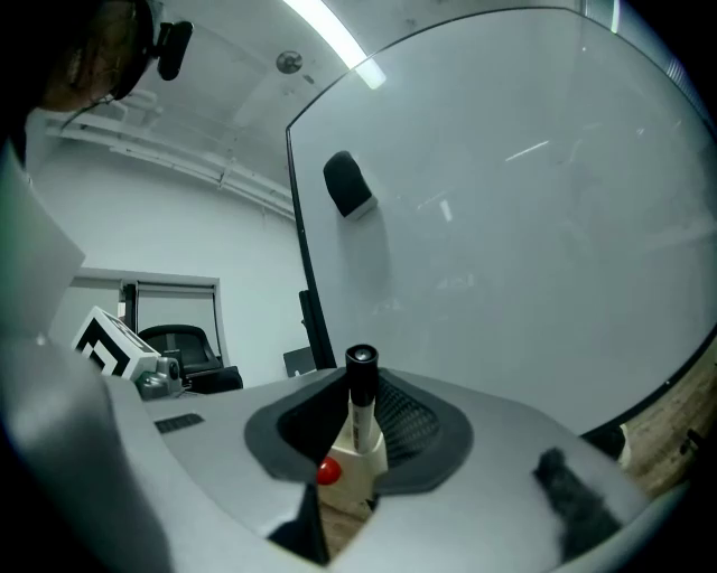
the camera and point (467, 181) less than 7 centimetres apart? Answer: No
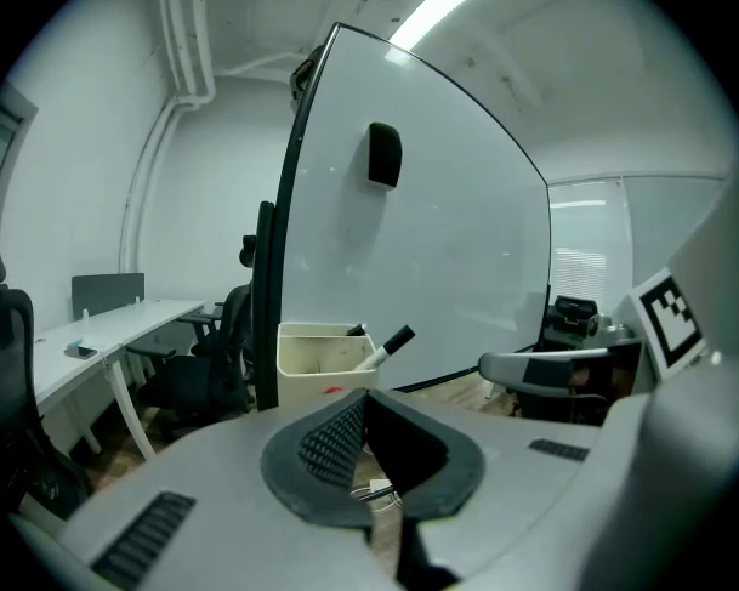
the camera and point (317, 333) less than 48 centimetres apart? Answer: Yes
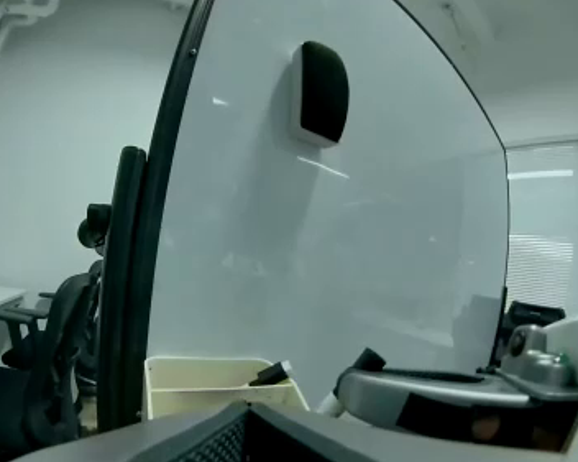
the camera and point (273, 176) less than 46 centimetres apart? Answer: Yes
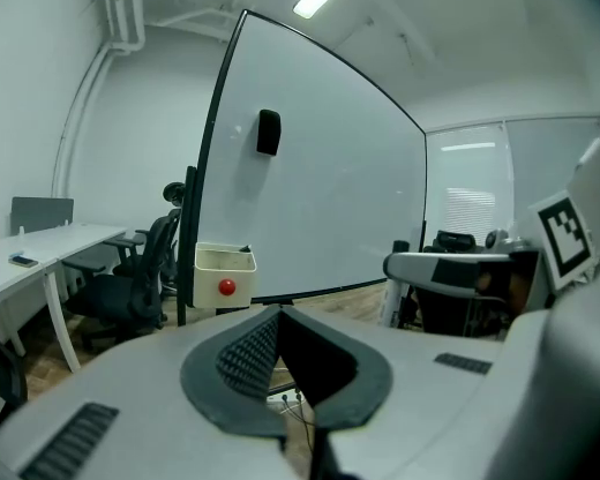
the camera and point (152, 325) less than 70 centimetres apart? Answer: No
